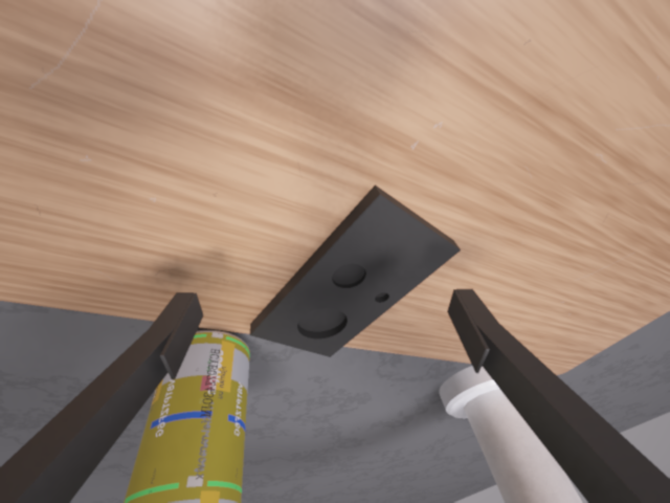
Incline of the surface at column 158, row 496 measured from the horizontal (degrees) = 90 deg
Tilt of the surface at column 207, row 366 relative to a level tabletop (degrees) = 90 deg
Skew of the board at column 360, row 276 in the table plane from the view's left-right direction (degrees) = 52 deg
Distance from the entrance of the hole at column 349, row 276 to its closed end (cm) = 0.3 cm
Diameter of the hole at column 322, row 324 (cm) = 3.3 cm
